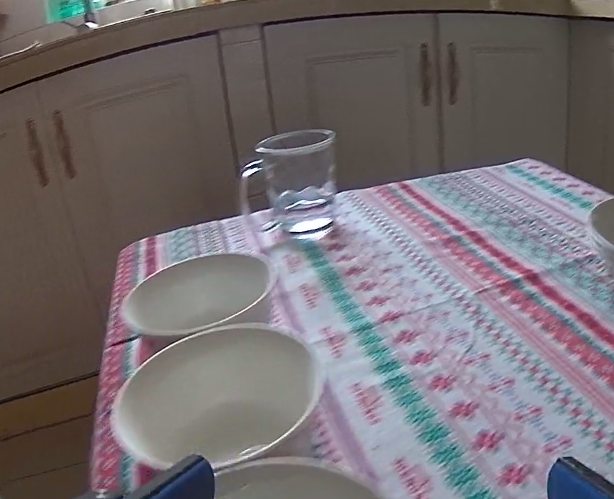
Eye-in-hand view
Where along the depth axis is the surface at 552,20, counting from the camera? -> 111.0 centimeters
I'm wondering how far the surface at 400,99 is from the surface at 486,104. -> 21.7 centimeters
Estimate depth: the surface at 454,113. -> 116.2 centimeters
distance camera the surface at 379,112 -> 112.7 centimeters
